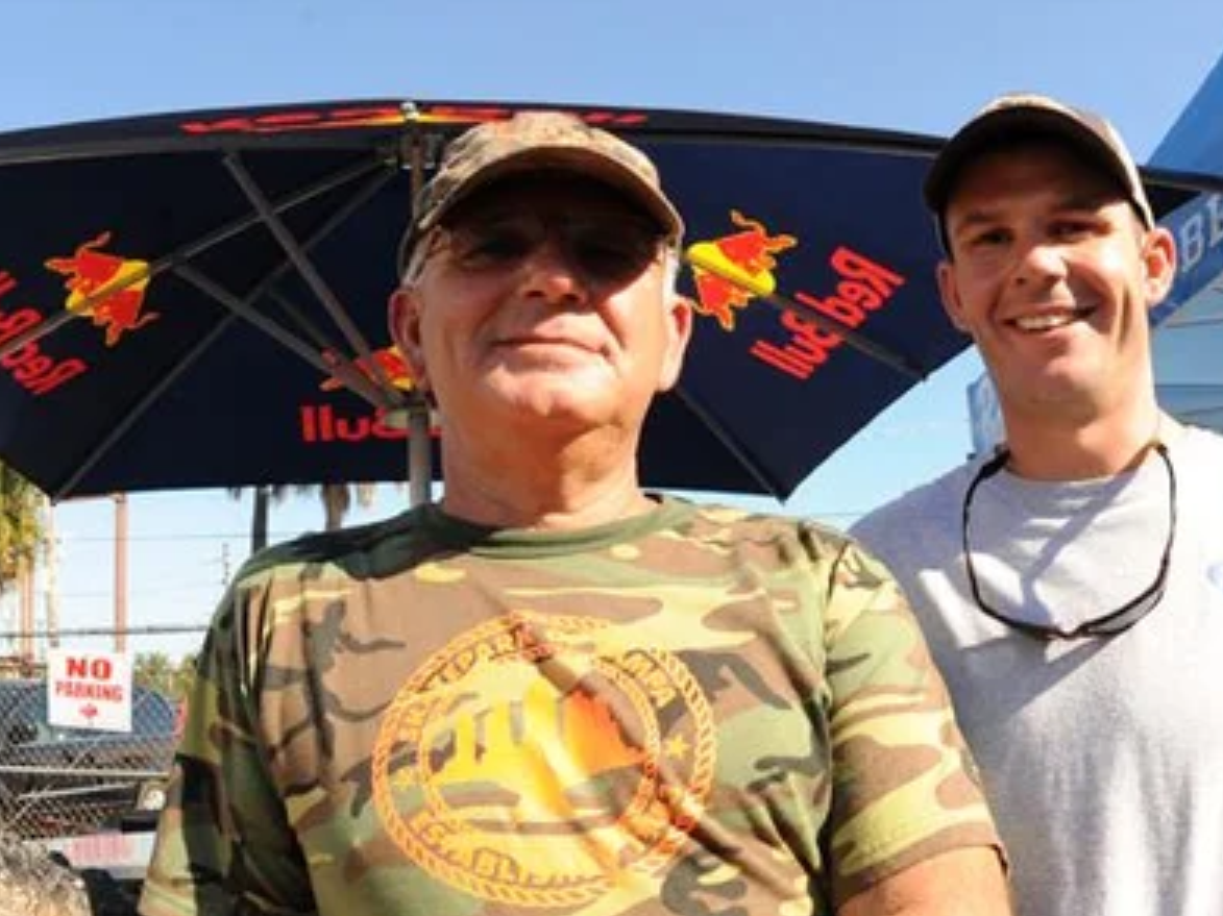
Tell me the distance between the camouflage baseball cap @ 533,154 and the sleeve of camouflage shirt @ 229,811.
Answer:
53.0 cm
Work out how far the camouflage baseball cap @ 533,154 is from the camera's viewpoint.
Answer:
118.5 cm
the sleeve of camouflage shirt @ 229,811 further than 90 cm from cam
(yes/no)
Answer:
yes
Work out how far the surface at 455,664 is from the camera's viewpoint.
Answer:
115.1 cm
